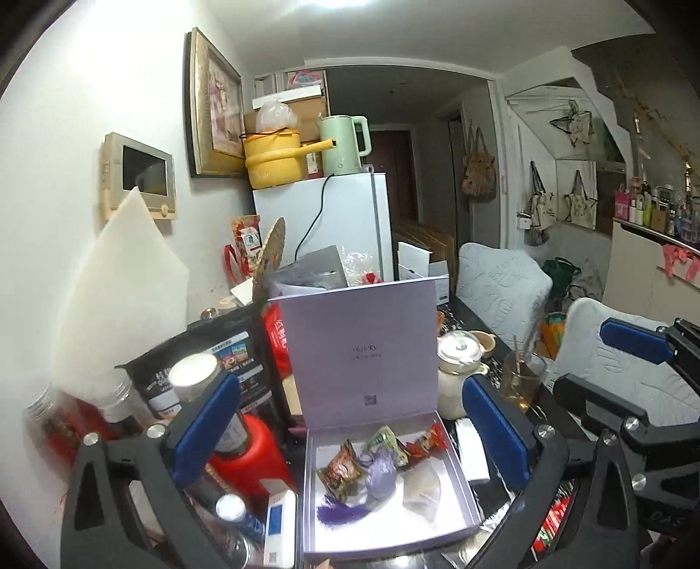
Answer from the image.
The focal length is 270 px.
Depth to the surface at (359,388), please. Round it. The depth is 39 centimetres.
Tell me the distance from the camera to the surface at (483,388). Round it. I'd say 9 centimetres.
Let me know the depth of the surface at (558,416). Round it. That's 37 centimetres.
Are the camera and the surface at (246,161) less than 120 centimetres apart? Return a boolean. true
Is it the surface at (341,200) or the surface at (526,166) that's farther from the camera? The surface at (526,166) is farther.
